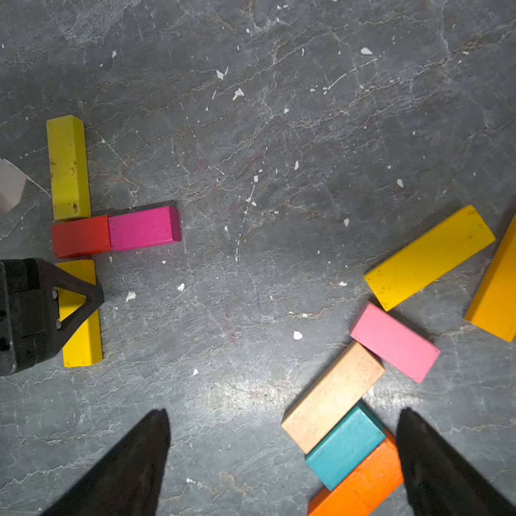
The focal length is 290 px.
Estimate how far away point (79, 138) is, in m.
0.272
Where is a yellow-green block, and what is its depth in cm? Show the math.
Pixel: (65, 130)
Edge pixels: (64, 116), (72, 219)
Size in the image = sqrt((72 - 64)^2 + (219 - 116)^2) = 103 px
Actual size: about 9.0 cm
Distance = focal length * actual size / size in the image = 290 * 9.0 / 103 = 25.3 cm
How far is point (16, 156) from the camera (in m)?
0.292
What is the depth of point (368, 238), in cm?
23.7
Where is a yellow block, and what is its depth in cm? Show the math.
Pixel: (461, 235)
Edge pixels: (375, 293), (483, 221)
Size in the image = sqrt((483 - 375)^2 + (293 - 221)^2) = 130 px
Actual size: about 9.2 cm
Distance = focal length * actual size / size in the image = 290 * 9.2 / 130 = 20.5 cm
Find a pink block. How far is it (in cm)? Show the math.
Pixel: (380, 332)
Edge pixels: (383, 359), (405, 326)
Size in the image = sqrt((405 - 383)^2 + (359 - 326)^2) = 40 px
Actual size: about 2.9 cm
Distance = focal length * actual size / size in the image = 290 * 2.9 / 40 = 21.0 cm
